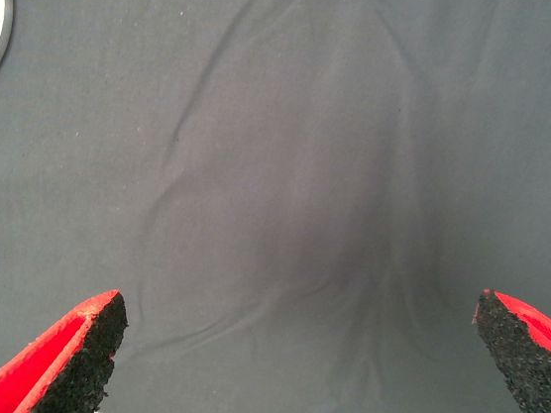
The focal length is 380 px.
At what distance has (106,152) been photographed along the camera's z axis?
22.4 centimetres

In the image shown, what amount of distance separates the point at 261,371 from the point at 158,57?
0.207 metres

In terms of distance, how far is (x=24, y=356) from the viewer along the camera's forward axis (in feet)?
0.224

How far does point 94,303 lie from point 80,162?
0.167m

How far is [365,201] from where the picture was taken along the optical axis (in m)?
0.231

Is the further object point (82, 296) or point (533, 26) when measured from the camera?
point (82, 296)

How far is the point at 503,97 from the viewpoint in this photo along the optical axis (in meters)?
0.220

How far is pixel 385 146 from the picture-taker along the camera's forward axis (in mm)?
224

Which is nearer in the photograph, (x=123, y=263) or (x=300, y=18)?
(x=300, y=18)

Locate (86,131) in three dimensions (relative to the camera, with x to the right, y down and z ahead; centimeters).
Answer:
(-11.1, -4.4, 22.2)

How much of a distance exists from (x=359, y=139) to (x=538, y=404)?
0.167 meters

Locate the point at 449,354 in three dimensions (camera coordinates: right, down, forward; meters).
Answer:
(0.115, 0.098, 0.251)

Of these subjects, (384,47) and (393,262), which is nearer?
(384,47)

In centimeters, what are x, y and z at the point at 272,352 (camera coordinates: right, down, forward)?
(-0.2, 9.7, 25.2)

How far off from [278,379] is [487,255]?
0.517 ft

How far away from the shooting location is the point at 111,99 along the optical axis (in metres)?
0.218

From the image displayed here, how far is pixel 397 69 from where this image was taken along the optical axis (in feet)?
0.708

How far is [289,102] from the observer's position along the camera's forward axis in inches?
8.61

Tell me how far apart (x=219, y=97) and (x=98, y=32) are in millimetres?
75

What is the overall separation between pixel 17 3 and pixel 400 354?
1.018 ft

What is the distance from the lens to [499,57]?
0.706ft
